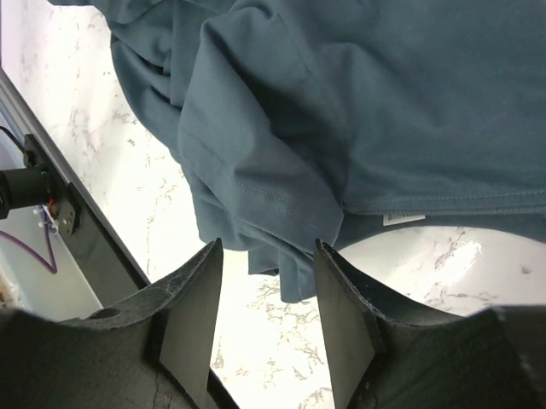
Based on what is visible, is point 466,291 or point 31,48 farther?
point 31,48

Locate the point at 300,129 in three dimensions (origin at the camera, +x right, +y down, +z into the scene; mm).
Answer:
(20, -51, 224)

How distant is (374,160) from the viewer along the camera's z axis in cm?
20.2

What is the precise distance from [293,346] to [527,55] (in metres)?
0.259

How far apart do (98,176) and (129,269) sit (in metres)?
0.135

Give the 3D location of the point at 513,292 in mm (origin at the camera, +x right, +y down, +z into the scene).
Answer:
(133, 48, 182)

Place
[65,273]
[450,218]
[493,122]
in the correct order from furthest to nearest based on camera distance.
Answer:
[65,273] → [450,218] → [493,122]

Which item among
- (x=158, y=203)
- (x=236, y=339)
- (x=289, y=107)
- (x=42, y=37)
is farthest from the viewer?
(x=42, y=37)

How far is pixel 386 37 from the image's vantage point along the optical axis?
188 mm

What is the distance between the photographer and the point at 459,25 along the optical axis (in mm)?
168

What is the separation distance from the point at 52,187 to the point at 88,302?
20.0 cm

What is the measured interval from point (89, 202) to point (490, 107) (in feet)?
1.677

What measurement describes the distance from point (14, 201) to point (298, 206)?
1.673ft

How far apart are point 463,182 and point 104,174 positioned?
0.423 m

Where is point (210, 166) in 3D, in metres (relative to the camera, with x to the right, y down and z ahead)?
(-0.042, -0.026, 0.228)

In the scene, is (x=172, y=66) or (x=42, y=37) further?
(x=42, y=37)

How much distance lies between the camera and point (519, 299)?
0.592 feet

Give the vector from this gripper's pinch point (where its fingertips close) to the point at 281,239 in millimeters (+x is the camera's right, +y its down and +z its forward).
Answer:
(7, -1, 37)

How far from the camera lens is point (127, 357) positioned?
0.174 feet

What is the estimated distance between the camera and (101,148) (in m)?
0.436

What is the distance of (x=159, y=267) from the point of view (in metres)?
0.404

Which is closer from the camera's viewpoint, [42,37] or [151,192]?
[151,192]

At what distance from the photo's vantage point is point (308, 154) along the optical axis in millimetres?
231

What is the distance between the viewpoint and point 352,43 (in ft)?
0.620

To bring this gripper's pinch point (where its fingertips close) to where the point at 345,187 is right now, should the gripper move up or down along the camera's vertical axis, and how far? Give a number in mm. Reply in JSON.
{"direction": "up", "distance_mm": 32}

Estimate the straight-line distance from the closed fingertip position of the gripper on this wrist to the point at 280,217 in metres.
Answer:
0.041

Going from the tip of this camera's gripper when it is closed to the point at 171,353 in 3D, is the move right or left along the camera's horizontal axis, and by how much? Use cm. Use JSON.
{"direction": "left", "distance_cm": 2.1}
